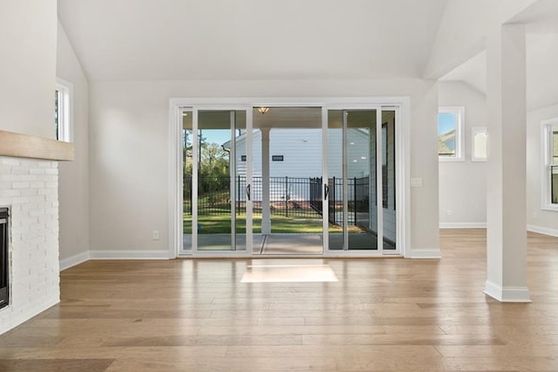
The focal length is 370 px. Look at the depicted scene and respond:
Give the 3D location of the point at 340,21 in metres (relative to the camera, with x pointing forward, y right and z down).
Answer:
(4.73, 0.80, -2.14)

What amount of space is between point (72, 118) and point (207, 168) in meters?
1.95

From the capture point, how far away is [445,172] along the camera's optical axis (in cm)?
886

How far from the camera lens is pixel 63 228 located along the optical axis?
4882 millimetres

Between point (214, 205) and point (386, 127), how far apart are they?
2869 millimetres

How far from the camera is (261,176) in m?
8.62

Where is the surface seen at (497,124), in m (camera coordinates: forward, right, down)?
(3.50, 2.10, -0.59)

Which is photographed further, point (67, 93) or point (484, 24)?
point (67, 93)

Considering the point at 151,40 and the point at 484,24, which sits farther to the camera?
the point at 151,40

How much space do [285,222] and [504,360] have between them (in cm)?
842

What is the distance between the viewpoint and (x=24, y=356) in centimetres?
237

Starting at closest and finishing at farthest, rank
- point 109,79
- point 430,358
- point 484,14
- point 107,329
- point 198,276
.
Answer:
point 430,358 → point 107,329 → point 484,14 → point 198,276 → point 109,79

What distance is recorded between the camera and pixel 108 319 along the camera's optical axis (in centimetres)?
298

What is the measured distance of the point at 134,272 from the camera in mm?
4600

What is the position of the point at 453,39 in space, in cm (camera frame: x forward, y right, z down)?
(438, 210, -177)

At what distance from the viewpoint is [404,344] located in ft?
8.18

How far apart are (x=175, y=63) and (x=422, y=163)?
152 inches

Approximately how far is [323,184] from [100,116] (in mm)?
3474

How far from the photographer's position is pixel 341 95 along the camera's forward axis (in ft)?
17.9

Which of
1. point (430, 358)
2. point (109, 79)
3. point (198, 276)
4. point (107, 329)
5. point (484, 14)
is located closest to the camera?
point (430, 358)

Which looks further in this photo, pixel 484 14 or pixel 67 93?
pixel 67 93

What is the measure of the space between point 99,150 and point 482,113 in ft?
27.5

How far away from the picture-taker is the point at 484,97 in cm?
877
